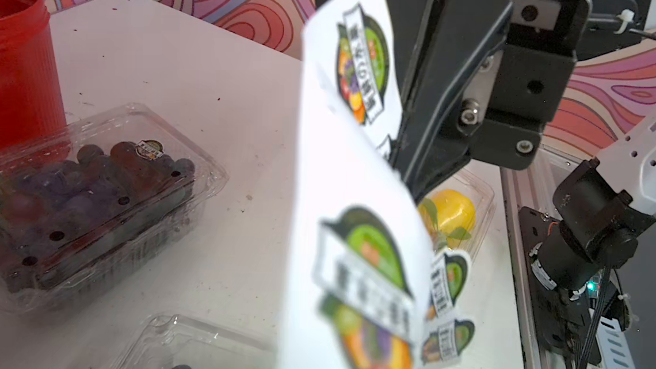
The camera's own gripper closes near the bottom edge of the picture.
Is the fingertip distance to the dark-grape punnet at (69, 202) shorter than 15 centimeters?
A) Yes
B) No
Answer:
B
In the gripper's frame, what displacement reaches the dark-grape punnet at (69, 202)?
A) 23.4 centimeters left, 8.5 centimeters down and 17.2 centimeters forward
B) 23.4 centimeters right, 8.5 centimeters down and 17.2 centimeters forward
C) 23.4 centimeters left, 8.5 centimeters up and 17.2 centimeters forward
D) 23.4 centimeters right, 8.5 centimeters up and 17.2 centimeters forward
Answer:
A
